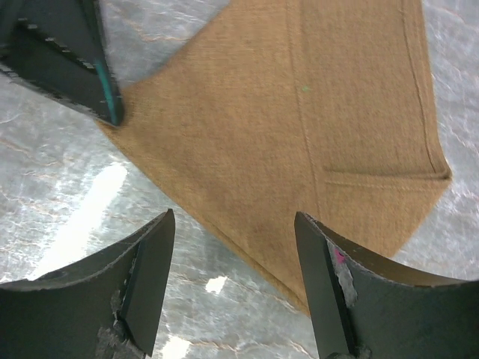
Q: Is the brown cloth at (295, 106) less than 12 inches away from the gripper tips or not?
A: yes
